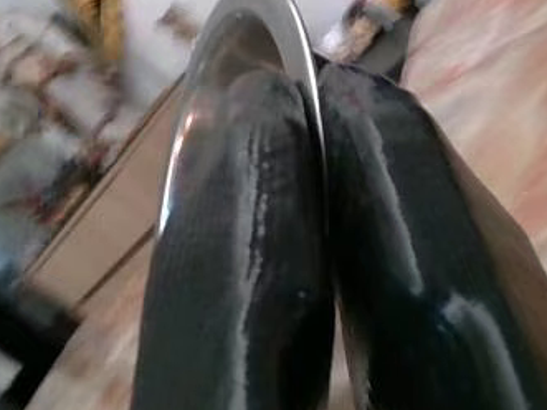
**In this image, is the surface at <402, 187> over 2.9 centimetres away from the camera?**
Yep.

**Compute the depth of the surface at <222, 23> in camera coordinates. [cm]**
14.5 centimetres.

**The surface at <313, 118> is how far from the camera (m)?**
0.083 metres.

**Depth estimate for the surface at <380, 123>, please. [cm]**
7.2 centimetres.

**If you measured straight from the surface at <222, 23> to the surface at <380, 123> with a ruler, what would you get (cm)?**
8.2 centimetres.

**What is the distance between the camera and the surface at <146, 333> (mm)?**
71 millimetres.

